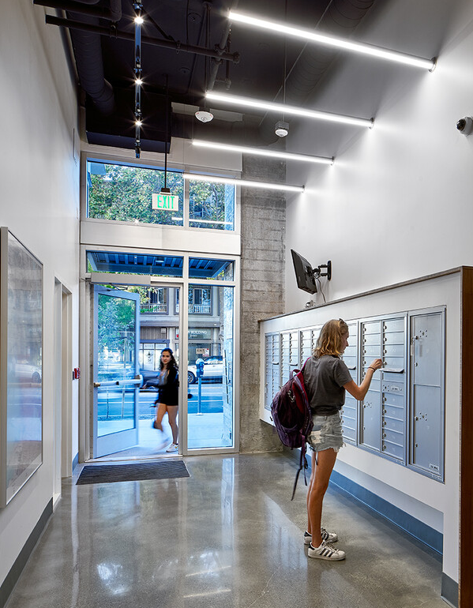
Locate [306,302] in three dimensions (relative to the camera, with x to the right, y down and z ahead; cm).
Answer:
(87, -3, 548)

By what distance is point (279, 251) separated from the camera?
6282 millimetres

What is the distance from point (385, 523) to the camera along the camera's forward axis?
11.6 feet

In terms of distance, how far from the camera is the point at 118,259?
5.95 meters

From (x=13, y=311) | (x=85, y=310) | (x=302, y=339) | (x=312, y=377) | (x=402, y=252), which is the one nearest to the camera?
(x=13, y=311)

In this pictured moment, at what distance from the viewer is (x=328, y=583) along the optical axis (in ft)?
8.68

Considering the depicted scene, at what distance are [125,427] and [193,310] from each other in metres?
1.81

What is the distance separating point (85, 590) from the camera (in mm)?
2608

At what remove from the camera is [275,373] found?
5449 mm

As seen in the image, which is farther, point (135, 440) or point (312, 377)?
point (135, 440)

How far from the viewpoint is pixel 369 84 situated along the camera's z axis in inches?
163

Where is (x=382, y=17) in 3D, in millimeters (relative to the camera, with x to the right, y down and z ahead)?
(1304, -2556, 3909)

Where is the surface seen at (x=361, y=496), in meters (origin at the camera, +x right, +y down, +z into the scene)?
(1.13, 1.74, 4.04)

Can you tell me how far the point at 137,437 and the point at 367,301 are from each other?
4.00m

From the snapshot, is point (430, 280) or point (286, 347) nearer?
point (430, 280)

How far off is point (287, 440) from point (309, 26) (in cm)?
415

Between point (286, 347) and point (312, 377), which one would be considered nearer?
point (312, 377)

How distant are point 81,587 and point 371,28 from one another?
4.97m

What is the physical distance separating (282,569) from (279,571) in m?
0.02

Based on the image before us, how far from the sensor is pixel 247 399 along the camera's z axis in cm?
604

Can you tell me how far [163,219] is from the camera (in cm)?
593

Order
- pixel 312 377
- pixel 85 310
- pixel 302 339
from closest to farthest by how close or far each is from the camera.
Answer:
pixel 312 377, pixel 302 339, pixel 85 310

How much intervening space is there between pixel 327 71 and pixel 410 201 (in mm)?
2350
